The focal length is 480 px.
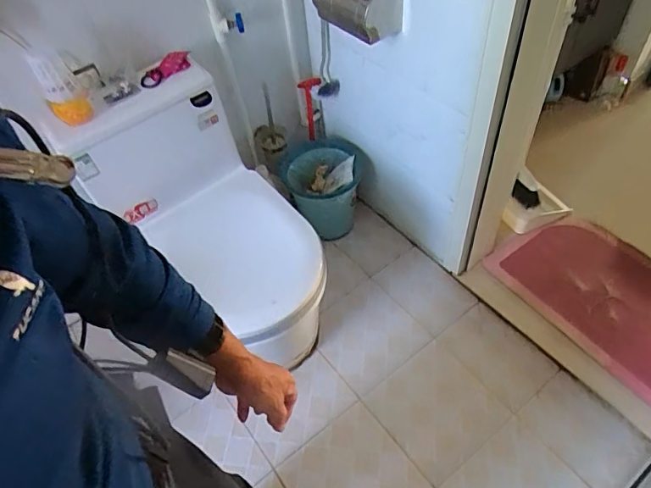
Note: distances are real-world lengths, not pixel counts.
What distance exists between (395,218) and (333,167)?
11.58 inches

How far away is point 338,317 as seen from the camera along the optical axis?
5.045 feet

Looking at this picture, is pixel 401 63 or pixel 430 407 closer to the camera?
pixel 401 63

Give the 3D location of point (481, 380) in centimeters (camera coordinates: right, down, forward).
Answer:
(45.4, 39.7, 138.5)

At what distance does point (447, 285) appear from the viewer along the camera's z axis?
5.166 ft

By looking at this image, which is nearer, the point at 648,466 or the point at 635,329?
the point at 648,466

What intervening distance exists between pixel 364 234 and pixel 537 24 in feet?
2.935

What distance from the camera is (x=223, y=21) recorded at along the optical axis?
4.313 ft

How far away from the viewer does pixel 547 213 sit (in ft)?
5.378

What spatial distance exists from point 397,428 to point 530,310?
55.1cm

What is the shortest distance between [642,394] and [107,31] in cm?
168.8

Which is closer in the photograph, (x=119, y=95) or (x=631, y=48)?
(x=119, y=95)

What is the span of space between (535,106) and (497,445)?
3.037 feet

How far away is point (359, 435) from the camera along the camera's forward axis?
1328mm

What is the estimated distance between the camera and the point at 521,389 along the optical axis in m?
1.348

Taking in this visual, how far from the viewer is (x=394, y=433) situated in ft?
4.366

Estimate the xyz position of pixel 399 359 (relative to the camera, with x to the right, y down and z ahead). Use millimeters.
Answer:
(227, 354, 1463)

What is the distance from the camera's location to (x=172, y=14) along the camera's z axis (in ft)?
3.996

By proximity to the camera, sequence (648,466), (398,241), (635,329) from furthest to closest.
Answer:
(398,241) > (635,329) > (648,466)

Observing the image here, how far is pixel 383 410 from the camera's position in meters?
1.374

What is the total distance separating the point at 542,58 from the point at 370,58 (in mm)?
432

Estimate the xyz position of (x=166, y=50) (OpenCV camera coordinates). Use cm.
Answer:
(-41.5, -50.5, 124.5)

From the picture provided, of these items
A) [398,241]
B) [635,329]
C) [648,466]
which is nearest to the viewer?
[648,466]
